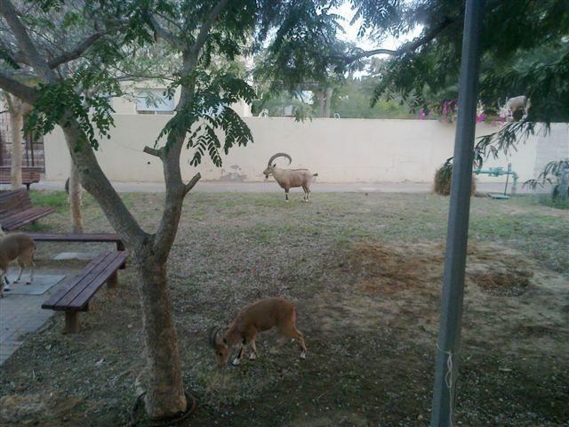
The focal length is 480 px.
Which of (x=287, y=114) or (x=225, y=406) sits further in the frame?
(x=287, y=114)

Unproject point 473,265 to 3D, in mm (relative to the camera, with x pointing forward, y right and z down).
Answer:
(8078, 3209, 883)

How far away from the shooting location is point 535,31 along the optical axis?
5.50m

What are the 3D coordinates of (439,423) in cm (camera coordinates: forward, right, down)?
(295, 96, 130)

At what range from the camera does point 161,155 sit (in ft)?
12.0

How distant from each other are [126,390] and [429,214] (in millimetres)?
9668

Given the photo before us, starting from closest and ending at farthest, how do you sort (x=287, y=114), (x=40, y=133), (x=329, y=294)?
(x=40, y=133) < (x=329, y=294) < (x=287, y=114)

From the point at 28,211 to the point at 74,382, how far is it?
638 centimetres

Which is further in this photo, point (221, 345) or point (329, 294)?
point (329, 294)

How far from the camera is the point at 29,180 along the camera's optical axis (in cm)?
1434

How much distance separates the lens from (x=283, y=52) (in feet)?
22.5

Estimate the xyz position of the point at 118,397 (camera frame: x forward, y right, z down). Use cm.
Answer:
(420, -146, 162)

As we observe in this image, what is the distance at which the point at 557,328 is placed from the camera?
18.7 ft

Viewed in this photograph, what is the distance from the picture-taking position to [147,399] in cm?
390

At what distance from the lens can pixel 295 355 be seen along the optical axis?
4949 mm

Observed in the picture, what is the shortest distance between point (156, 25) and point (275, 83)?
9.19 feet

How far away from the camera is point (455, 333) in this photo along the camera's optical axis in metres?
2.91

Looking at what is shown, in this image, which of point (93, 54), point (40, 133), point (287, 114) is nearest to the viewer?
point (40, 133)

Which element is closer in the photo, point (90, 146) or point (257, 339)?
point (90, 146)

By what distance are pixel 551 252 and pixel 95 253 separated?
858cm

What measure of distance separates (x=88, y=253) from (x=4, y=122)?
15939 millimetres

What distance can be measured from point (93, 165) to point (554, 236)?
388 inches

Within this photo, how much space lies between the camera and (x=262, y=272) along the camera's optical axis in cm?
765
